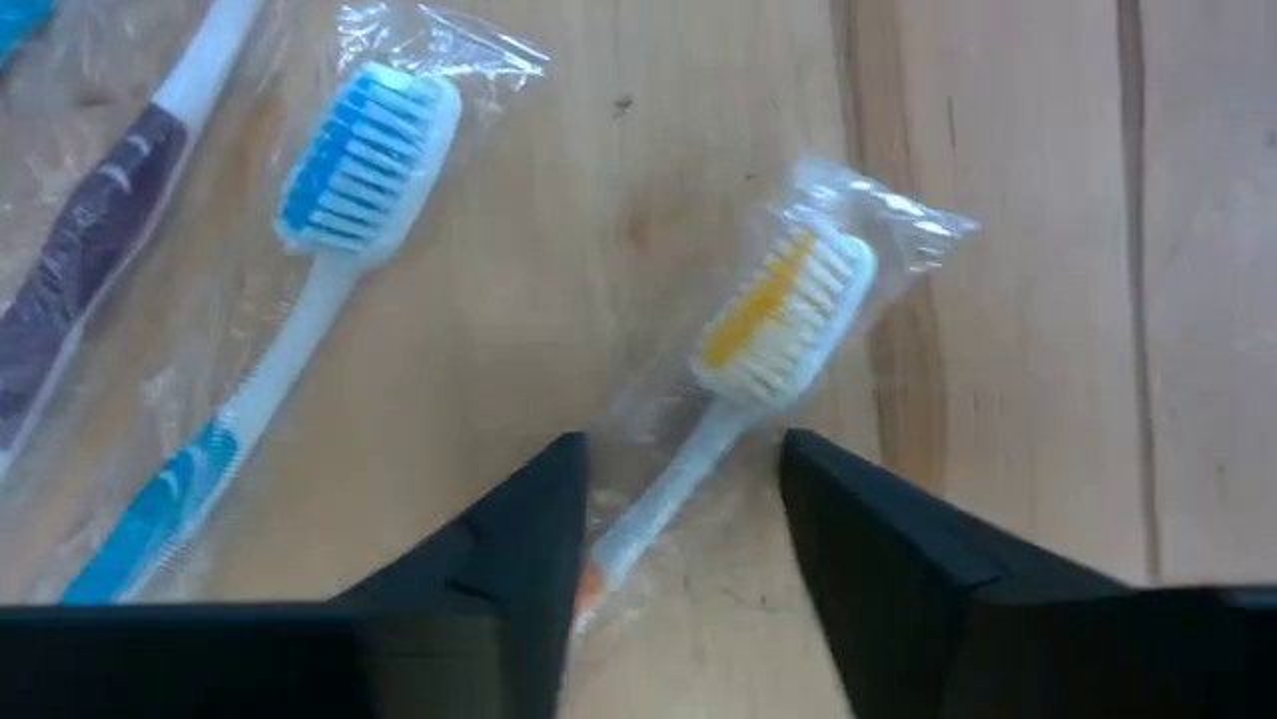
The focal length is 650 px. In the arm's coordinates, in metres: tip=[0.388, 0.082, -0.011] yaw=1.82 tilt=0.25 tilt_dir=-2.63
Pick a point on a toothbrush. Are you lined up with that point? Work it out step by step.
Toothbrush: at (108, 218)
Spot straight below the gripper: (698, 463)
Gap right in the image ≈ -0.094 m
Gap up in the image ≈ 0.040 m
Image right, in the arm's axes = (cos(yaw), sin(yaw)) = (cos(1.82), sin(1.82)) = (-0.247, 0.969)
Image up, in the arm's axes = (-sin(yaw), cos(yaw)) = (-0.969, -0.247)
Move = gap right × image right + gap up × image up = -0.094 × (-0.247, 0.969) + 0.040 × (-0.969, -0.247) = (-0.016, -0.101) m
Target = tip + move = (0.388, 0.082) + (-0.016, -0.101) = (0.372, -0.019) m
Distance to move = √((-0.016)² + (-0.101)²) = 0.102 m
Lined up (within 0.02 m)? 0.102 ≥ 0.02, so no
